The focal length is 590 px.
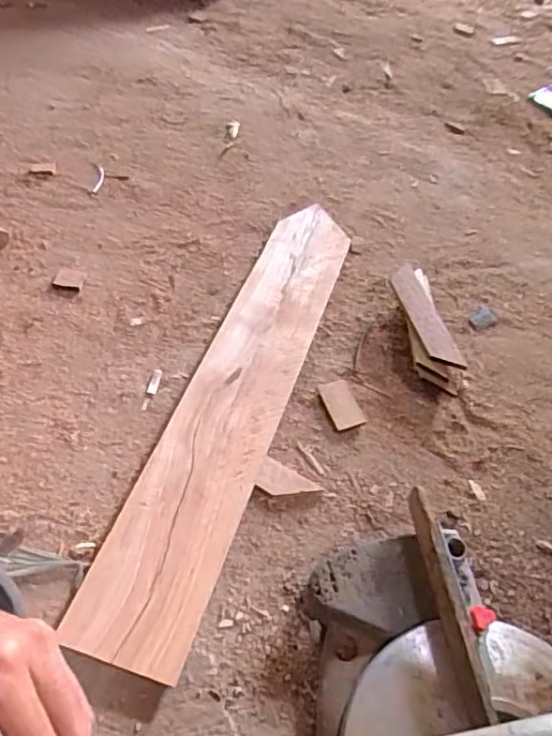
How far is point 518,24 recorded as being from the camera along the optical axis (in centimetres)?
145.1

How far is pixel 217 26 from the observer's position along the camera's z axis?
1.346 metres

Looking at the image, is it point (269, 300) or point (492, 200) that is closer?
point (269, 300)

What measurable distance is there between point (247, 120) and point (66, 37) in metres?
0.498

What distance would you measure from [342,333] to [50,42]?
95.3 cm

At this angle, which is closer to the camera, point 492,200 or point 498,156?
point 492,200

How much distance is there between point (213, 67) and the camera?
3.969 ft

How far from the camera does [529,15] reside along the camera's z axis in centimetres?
148.0

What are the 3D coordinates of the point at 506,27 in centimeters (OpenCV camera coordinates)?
(54.7, -80.6, 142.6)

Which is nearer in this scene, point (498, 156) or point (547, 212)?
point (547, 212)

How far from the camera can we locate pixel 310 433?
65.4cm

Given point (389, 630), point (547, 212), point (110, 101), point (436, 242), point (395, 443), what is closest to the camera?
point (389, 630)

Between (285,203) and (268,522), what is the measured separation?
52.3 cm

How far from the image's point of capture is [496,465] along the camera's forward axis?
25.11 inches

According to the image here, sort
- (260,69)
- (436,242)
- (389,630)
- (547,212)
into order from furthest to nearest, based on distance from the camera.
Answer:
(260,69)
(547,212)
(436,242)
(389,630)

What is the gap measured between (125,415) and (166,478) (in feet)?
0.364

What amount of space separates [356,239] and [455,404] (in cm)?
30.1

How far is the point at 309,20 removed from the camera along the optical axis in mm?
1379

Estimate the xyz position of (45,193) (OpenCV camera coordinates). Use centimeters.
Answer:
(-34.5, -26.0, 90.0)

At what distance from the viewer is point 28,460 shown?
0.615m

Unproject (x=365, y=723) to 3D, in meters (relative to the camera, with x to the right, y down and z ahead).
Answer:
(0.068, 0.271, 0.446)

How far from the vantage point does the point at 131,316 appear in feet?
2.484

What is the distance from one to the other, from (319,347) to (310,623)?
0.329 metres
